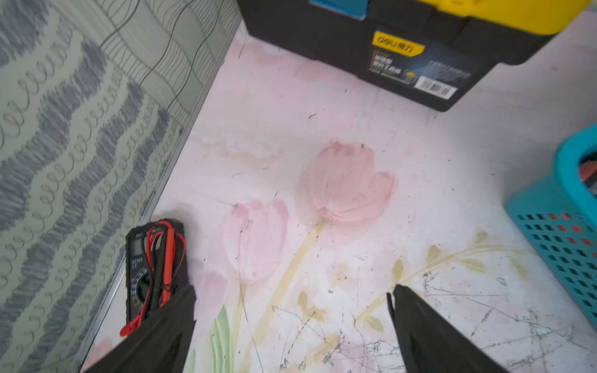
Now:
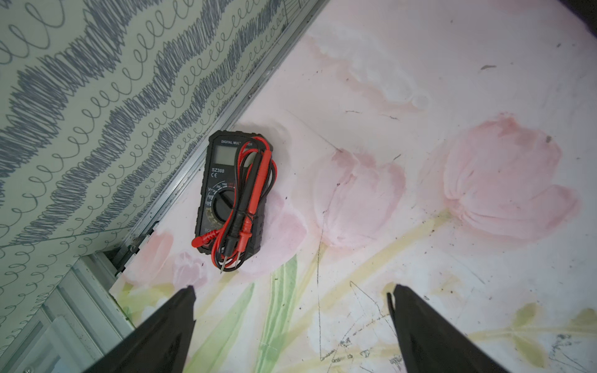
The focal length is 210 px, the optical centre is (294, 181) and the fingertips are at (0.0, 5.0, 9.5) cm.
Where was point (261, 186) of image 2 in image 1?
[171, 258]
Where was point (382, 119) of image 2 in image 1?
[258, 172]
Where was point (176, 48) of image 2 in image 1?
[81, 182]
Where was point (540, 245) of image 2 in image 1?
[386, 216]
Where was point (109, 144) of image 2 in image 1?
[31, 278]
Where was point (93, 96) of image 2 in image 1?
[7, 244]
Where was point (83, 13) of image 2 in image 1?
out of view
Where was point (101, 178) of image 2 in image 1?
[27, 313]
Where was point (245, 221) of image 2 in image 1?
[162, 293]
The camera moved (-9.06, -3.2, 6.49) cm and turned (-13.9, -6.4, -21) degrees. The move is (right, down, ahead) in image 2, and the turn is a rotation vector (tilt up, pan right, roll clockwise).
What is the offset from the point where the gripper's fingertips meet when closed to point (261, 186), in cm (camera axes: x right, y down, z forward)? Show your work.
Match in image 1: (171, 258)
Lens distortion: small
Without the rotation = (171, 258) rotated by (13.9, 6.4, 21) degrees = (195, 162)
Parallax in x = 195 − 261 = -66 px
Pixels from centre = 195 − 294 = -99 px
Depth = (focal length × move right − pixels from centre × move ahead) / parallax = (210 × (-9.06) − (-99) × 6.49) / (-66) = (-1902.6 − (-642.51)) / (-66) = -1260.09 / (-66) = 19.1 cm
Right of the camera = (x − centre x) × depth / focal length = (261 − 294) × 19.1 / 210 = -3.0 cm
Down from the camera = (y − centre y) × depth / focal length = (186 − 181) × 19.1 / 210 = 0.5 cm
From the fingertips = (right, down, depth) − fingertips = (-3.0, 0.5, 19.1) − (0.0, 5.0, 9.5) = (-3.0, -4.5, 9.6) cm
Between the fingers? no
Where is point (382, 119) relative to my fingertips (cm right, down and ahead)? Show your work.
Match in image 1: (258, 172)
Lens distortion: small
Without the rotation = (258, 172) rotated by (13.9, 6.4, 21) degrees = (296, 112)
Parallax in x = 296 − 382 = -86 px
Pixels from centre = 296 − 294 = 2 px
Depth = (focal length × move right − pixels from centre × move ahead) / parallax = (210 × (-9.06) − 2 × 6.49) / (-86) = (-1902.6 − 12.98) / (-86) = -1915.58 / (-86) = 22.3 cm
Right of the camera ≈ 9.4 cm
Down from the camera ≈ -6.1 cm
From the fingertips = (right, down, depth) − fingertips = (9.4, -6.1, 22.3) − (0.0, 5.0, 9.5) = (9.4, -11.1, 12.8) cm
Between the fingers? no
